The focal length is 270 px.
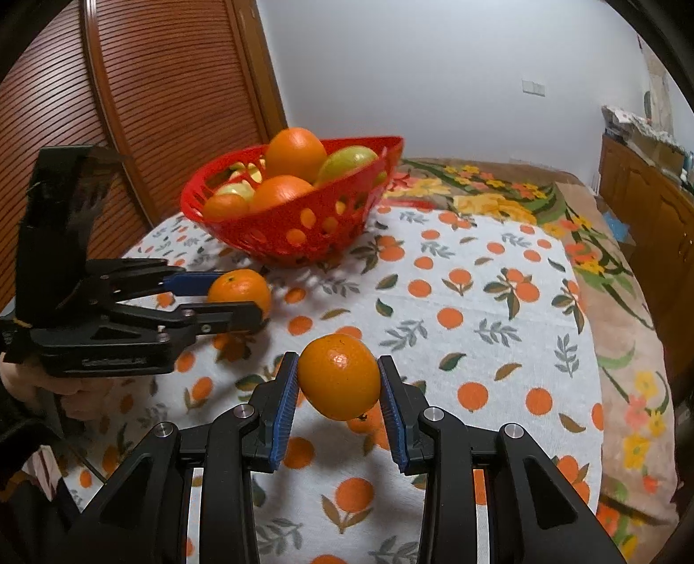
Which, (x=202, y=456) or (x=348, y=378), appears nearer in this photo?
(x=202, y=456)

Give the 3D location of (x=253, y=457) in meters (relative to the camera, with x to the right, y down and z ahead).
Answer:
(-0.026, 0.049, 0.062)

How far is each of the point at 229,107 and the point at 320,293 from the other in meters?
1.130

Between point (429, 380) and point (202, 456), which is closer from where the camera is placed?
point (202, 456)

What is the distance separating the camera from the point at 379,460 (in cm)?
12.9

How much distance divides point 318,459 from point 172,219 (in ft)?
1.760

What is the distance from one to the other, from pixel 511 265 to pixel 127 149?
3.274 ft

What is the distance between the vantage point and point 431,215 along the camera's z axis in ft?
1.029

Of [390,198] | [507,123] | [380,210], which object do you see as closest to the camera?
[380,210]

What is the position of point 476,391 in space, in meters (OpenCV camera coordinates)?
(0.083, 0.069, 0.150)

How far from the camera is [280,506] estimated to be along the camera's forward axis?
11.2 centimetres

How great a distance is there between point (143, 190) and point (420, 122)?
70.35 inches

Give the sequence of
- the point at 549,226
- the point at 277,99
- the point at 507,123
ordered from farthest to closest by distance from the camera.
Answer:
the point at 277,99, the point at 507,123, the point at 549,226

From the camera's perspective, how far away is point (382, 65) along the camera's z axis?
4.805 ft

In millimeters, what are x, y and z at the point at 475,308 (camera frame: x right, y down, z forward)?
(102, 20, 200)

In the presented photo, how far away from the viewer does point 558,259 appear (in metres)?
0.223

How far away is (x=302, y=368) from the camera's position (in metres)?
0.109

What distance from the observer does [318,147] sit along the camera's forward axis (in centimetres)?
29.2

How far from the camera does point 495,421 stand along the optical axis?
5.19 inches

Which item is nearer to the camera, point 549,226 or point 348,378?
point 348,378

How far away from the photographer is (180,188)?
819mm

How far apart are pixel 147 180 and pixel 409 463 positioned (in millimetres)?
1000

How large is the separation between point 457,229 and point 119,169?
38.08 inches
